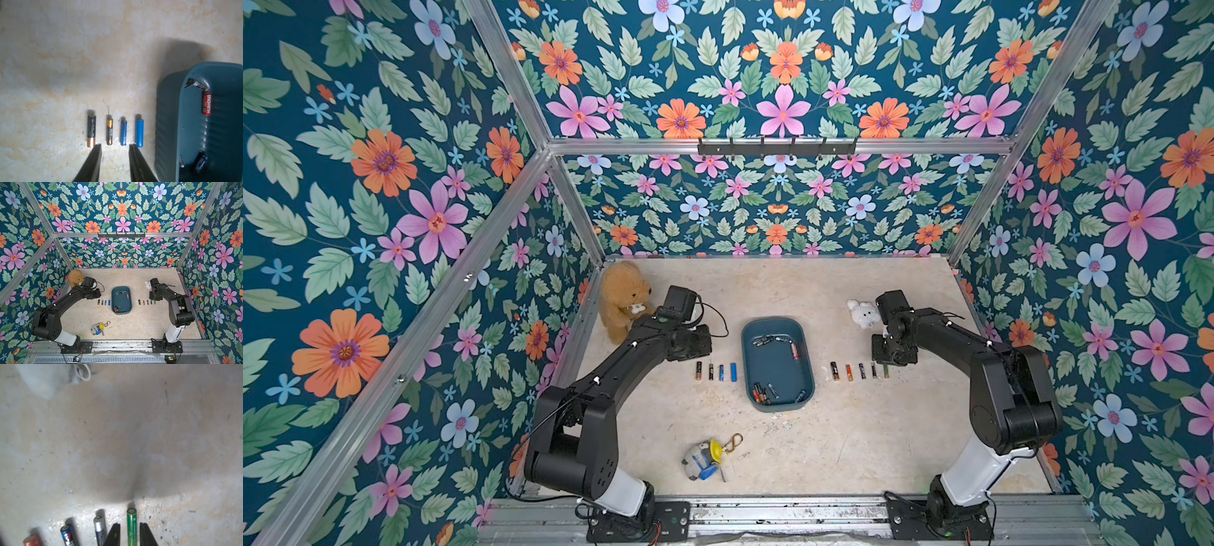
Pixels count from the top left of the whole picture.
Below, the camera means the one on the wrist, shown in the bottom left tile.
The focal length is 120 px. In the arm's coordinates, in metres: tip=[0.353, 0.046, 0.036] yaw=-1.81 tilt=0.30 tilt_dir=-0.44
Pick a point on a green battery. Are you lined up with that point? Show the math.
Green battery: at (131, 533)
Going straight down, the gripper lands at: (128, 519)
Offset right in the picture ≈ 0.003 m
Offset up in the picture ≈ -0.015 m
Picture right, in the arm's axes = (cos(yaw), sin(yaw)) = (cos(-1.81), sin(-1.81)) = (-0.237, -0.972)
Picture up, in the arm's axes = (-sin(yaw), cos(yaw)) = (0.972, -0.237)
Move = offset right · picture right + offset up · picture up = 0.003 · (-0.237, -0.972) + (-0.015) · (0.972, -0.237) = (-0.015, 0.001) m
Target = tip + move = (0.353, 0.046) + (-0.015, 0.001) = (0.338, 0.047) m
Distance to move = √((-0.015)² + 0.001²) = 0.015 m
Lined up (within 0.02 m)? 0.015 < 0.02, so yes
